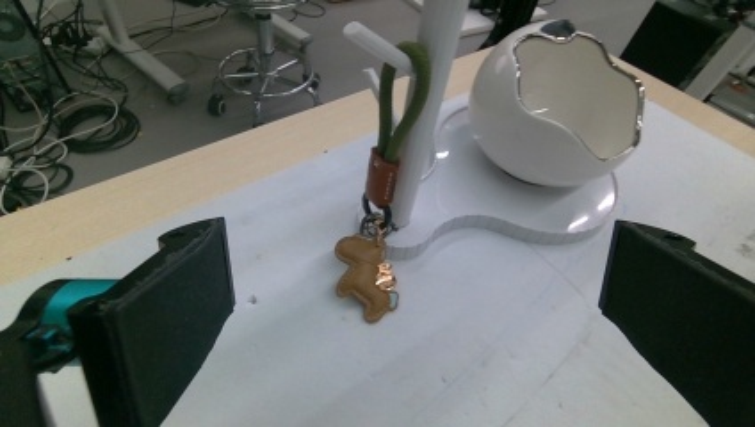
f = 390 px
Measured across, the bowl comes to 0.125 m.
When the keychain and the stand are compared by camera distance, the farther is the stand.
Relative to the camera, the bowl sits at a depth of 0.342 m.
